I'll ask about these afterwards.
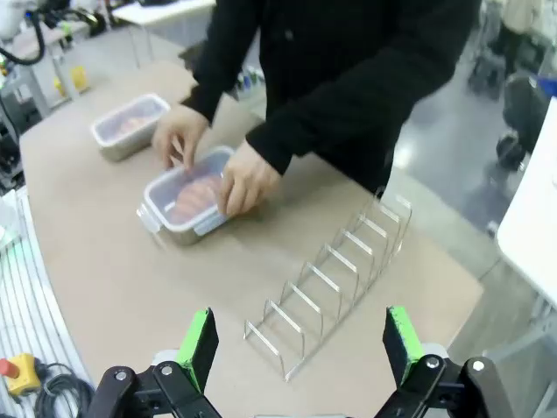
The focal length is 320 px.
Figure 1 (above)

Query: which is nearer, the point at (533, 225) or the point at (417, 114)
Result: The point at (533, 225), it seems.
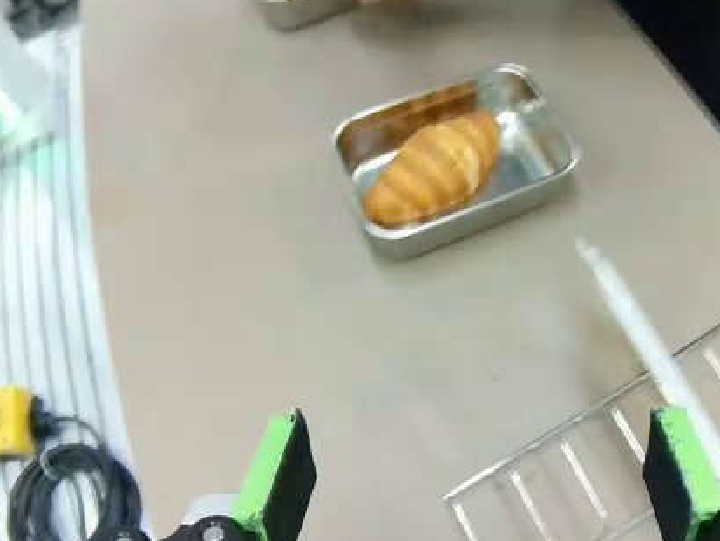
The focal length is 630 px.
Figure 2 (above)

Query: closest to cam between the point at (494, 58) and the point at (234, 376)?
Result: Closer: the point at (234, 376)
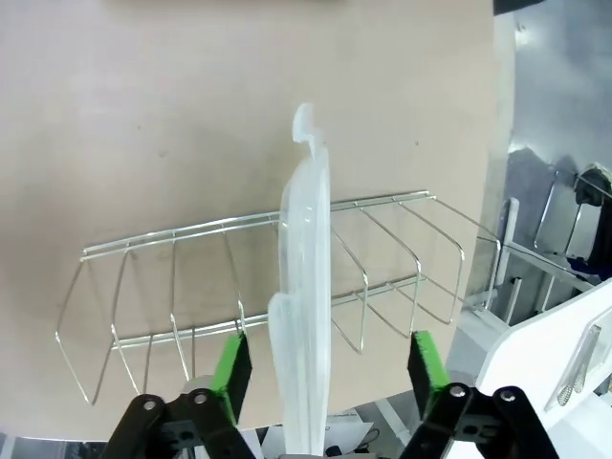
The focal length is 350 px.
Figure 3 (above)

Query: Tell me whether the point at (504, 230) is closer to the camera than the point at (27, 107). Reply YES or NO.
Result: NO
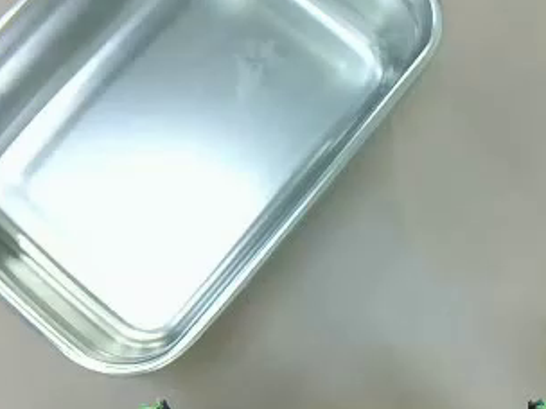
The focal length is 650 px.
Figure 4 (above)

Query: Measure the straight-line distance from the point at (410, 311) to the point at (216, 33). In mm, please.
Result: About 146 millimetres.
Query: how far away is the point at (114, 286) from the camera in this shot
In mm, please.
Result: Roughly 257 millimetres.
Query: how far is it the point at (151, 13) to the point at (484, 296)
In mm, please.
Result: approx 191 millimetres
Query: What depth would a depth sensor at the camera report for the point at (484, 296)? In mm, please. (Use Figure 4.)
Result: Close to 265 millimetres.
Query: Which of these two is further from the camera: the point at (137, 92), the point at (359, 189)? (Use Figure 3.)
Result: The point at (359, 189) is more distant.
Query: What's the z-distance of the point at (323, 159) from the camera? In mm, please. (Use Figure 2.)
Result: 580 millimetres or so.
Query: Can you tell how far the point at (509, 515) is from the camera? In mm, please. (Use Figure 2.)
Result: Around 424 millimetres.
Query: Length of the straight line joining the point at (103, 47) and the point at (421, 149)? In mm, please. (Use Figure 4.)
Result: That's roughly 146 millimetres.
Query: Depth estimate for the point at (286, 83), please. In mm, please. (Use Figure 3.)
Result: Its depth is about 240 millimetres.
